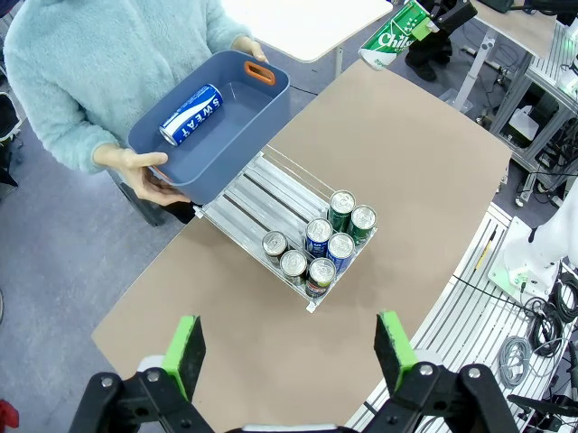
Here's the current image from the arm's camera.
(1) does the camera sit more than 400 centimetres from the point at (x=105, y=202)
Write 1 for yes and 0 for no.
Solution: 0
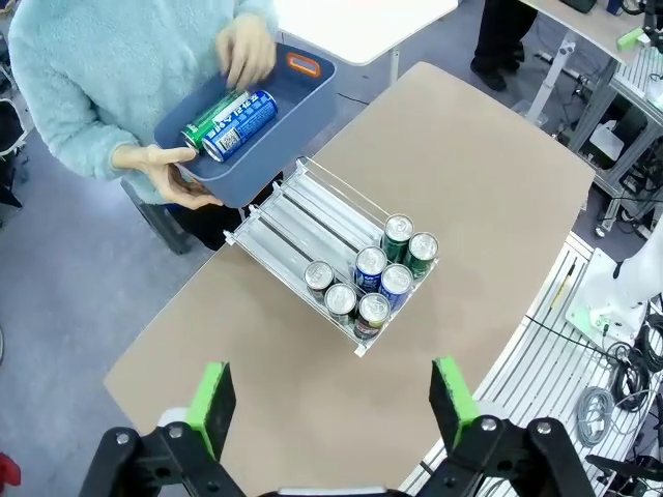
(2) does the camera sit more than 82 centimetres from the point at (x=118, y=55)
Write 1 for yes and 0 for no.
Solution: 0
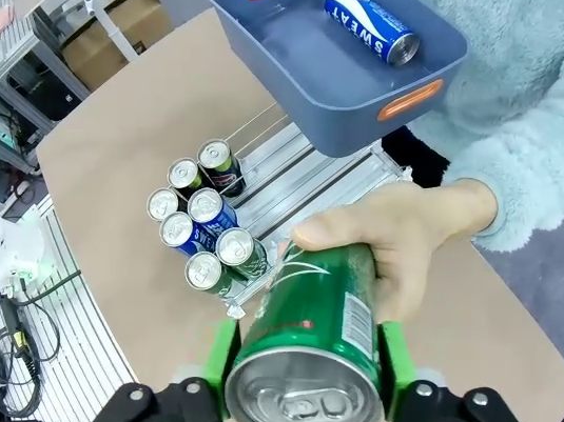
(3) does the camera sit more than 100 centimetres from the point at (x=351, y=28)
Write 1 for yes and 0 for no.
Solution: 0
